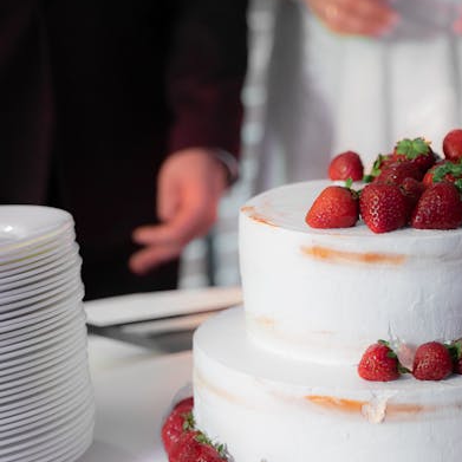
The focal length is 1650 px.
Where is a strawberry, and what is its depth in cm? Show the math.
Pixel: (334, 208)
Edges: (307, 222), (358, 196)
Span in the image = sqrt((358 - 307)**2 + (222 - 196)**2) = 57 px
Actual span ~ 4.2 cm
Depth = focal length * actual span / span in the image = 1650 * 4.2 / 57 = 121.6 cm
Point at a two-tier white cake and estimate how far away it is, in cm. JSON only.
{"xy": [325, 340], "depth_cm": 120.9}
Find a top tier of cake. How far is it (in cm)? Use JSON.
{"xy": [368, 278], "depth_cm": 118.5}
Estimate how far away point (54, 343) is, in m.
1.23
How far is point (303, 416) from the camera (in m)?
1.18
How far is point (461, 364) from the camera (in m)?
1.19
